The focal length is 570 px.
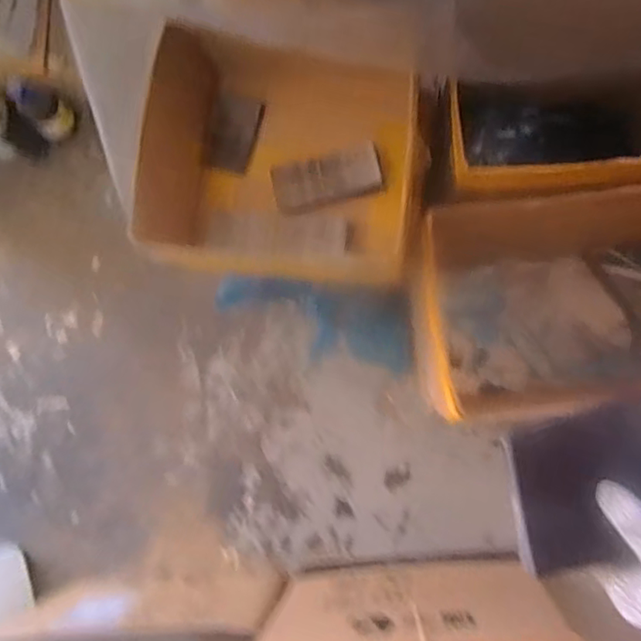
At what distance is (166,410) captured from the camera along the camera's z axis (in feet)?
4.192

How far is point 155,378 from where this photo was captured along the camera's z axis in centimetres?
130.3

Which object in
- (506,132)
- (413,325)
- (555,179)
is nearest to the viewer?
(555,179)

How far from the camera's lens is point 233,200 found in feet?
2.956

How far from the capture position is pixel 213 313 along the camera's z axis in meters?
1.303

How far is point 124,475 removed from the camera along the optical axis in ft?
4.163

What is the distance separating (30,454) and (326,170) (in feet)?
3.107

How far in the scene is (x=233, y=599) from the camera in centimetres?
114.6

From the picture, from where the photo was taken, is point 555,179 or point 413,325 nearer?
point 555,179

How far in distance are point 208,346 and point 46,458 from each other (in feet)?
1.379

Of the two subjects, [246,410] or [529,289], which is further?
[246,410]

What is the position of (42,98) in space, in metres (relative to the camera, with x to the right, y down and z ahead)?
(-0.617, -0.504, 1.291)

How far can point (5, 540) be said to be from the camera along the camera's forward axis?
129.1cm

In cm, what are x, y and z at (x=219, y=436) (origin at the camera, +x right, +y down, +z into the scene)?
(-20.2, 23.1, 124.5)

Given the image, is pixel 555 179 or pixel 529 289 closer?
pixel 555 179

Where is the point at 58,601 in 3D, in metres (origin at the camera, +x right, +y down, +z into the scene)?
(-0.471, 0.504, 1.164)

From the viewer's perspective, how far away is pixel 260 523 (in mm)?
1221

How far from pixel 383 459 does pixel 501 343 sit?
1.129ft

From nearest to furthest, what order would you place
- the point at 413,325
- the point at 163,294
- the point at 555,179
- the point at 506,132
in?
the point at 555,179, the point at 506,132, the point at 413,325, the point at 163,294

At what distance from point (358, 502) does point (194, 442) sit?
35.9 cm

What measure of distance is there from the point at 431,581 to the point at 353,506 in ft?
0.974

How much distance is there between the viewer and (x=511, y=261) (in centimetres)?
109.7

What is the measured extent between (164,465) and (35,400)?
0.350 meters
